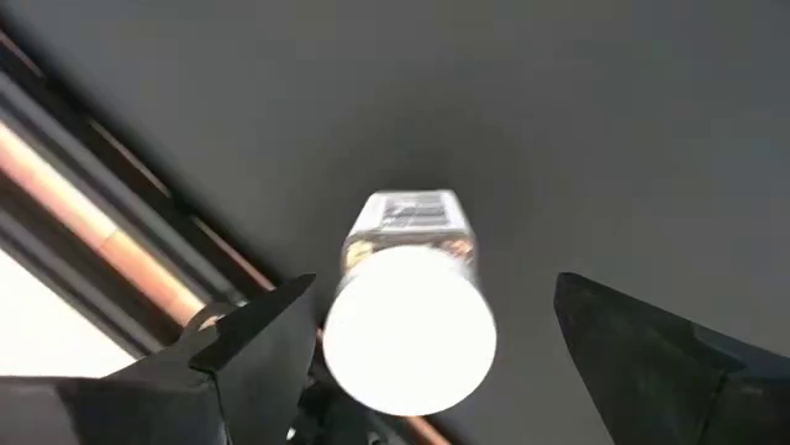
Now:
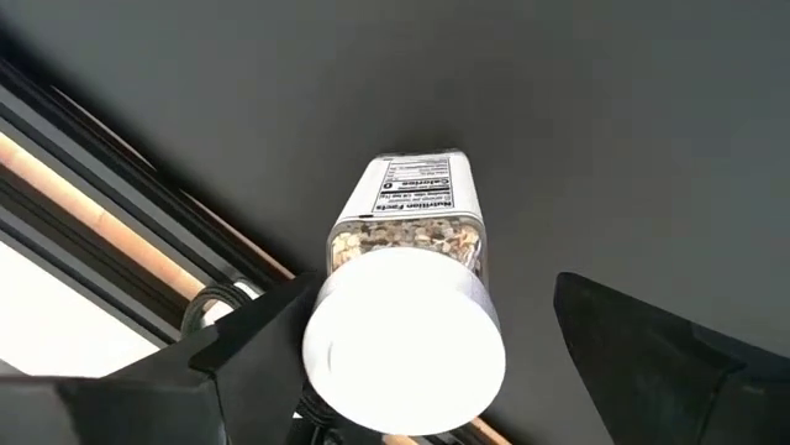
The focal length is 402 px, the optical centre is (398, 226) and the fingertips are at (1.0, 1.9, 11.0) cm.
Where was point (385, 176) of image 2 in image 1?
[387, 205]
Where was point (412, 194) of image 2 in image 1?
[412, 217]
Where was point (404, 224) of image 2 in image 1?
[408, 236]
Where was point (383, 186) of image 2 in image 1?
[386, 211]
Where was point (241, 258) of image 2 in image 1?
[243, 280]
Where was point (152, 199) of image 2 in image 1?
[165, 220]
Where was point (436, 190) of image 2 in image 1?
[432, 215]
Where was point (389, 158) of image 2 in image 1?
[387, 193]
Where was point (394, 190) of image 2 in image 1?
[396, 215]
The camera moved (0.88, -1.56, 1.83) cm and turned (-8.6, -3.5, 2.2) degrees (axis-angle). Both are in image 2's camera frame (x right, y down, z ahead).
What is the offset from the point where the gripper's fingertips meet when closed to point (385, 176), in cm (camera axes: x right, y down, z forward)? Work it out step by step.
Match in image 1: (387, 205)
Lens distortion: small
Without the rotation = (387, 205) rotated by (8.6, 3.5, -2.2) degrees = (410, 144)
Parallax in y = 144 - 176 = -32 px
Pixels from centre = 144 - 226 = -82 px
Depth = (focal length · move down - pixels from centre · move ahead) / parallax = (402 · (-1.56) - (-82) · 1.83) / (-32) = (-627.12 - (-150.06)) / (-32) = -477.06 / (-32) = 14.9 cm
Right of the camera = (x - centre x) · depth / focal length = (385 - 398) · 14.9 / 402 = -0.5 cm
Down from the camera = (y - centre y) · depth / focal length = (176 - 226) · 14.9 / 402 = -1.9 cm
From the fingertips = (right, down, depth) - fingertips = (-0.5, -1.9, 14.9) - (1.0, 1.9, 11.0) = (-1.5, -3.8, 3.9) cm
Between the fingers? no
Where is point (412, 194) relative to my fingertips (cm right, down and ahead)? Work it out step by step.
Match in image 1: (412, 217)
Lens distortion: small
Without the rotation = (412, 217) rotated by (8.6, 3.5, -2.2) degrees = (436, 155)
Parallax in y = 155 - 194 = -39 px
Pixels from centre = 155 - 226 = -71 px
Depth = (focal length · move down - pixels from centre · move ahead) / parallax = (402 · (-1.56) - (-71) · 1.83) / (-39) = (-627.12 - (-129.93)) / (-39) = -497.19 / (-39) = 12.7 cm
Right of the camera = (x - centre x) · depth / focal length = (412 - 398) · 12.7 / 402 = 0.4 cm
Down from the camera = (y - centre y) · depth / focal length = (194 - 226) · 12.7 / 402 = -1.0 cm
From the fingertips = (right, down, depth) - fingertips = (0.4, -1.0, 12.7) - (1.0, 1.9, 11.0) = (-0.6, -2.9, 1.7) cm
Between the fingers? no
